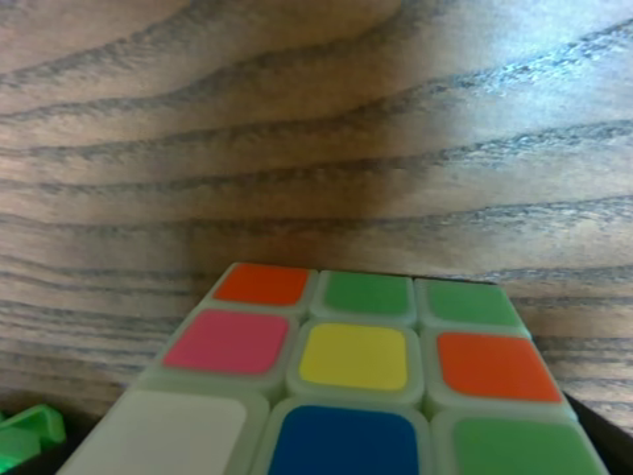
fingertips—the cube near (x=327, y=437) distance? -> About 4.6 cm
